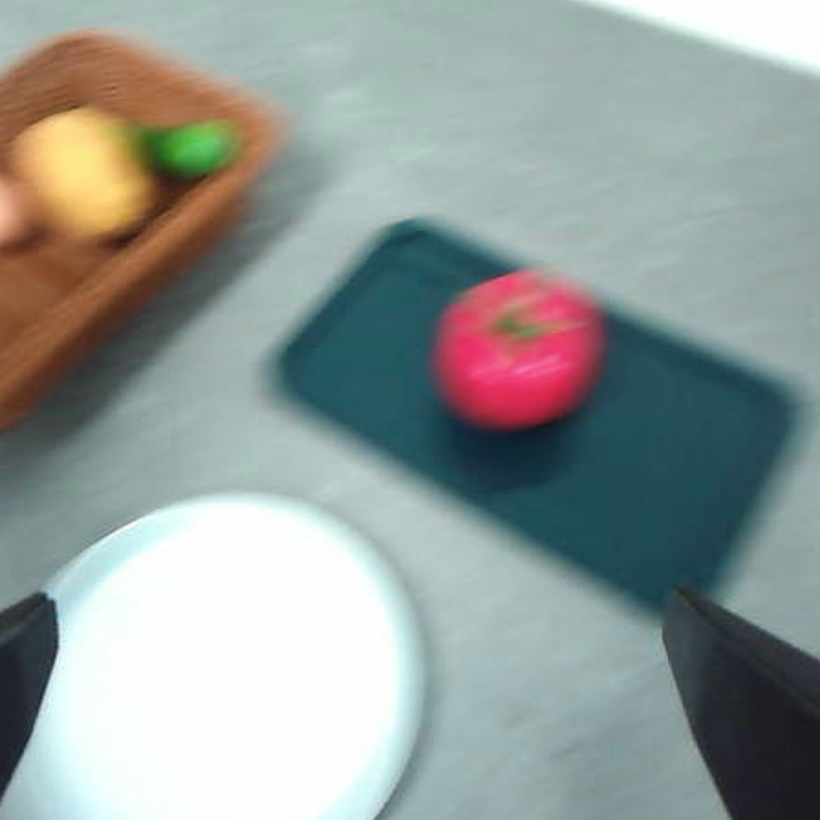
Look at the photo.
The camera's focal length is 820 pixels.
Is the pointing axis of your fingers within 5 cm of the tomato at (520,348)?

No.

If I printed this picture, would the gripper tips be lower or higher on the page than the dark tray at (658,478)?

Lower.

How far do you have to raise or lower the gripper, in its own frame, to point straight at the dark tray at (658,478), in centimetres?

11.4 down

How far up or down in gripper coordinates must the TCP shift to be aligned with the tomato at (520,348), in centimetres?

4.3 down

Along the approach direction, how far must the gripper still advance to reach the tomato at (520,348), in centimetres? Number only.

28.7

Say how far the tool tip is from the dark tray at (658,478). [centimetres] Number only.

34.5

